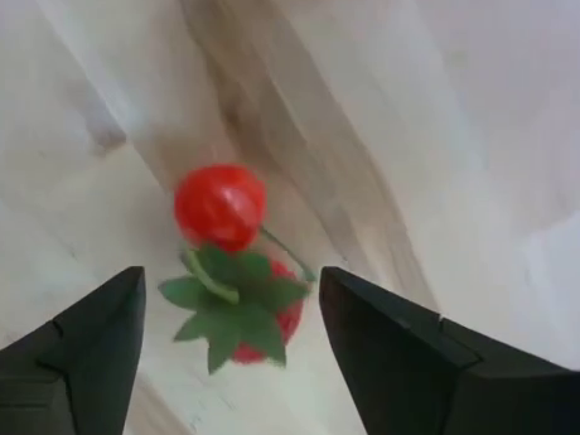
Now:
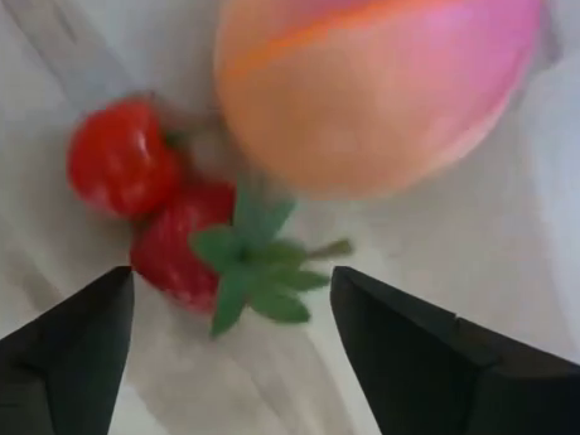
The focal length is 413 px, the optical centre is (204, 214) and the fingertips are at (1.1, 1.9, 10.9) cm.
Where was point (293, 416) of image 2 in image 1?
[358, 258]
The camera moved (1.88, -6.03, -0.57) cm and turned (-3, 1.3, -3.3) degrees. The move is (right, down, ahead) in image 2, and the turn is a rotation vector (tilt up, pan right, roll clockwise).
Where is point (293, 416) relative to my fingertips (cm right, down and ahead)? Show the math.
In image 1: (358, 258)
Lens distortion: small
Corrected for the turn = (358, 258) rotated by (3, -1.3, 3.3) degrees = (345, 244)
Parallax in y = 244 - 416 = -172 px
Pixels from centre = 244 - 214 = 30 px
Depth = (focal length × move down - pixels from centre × move ahead) / parallax = (413 × (-6.03) - 30 × (-0.57)) / (-172) = (-2490.39 - (-17.1)) / (-172) = -2473.29 / (-172) = 14.4 cm
Right of the camera = (x - centre x) × depth / focal length = (293 - 204) × 14.4 / 413 = 3.1 cm
Down from the camera = (y - centre y) × depth / focal length = (416 - 214) × 14.4 / 413 = 7.0 cm
Offset = (right, down, depth) - fingertips = (3.1, 7.0, 14.4) - (1.1, 1.9, 10.9) = (2.0, 5.1, 3.5) cm
Would closing now pinch that exact spot? no
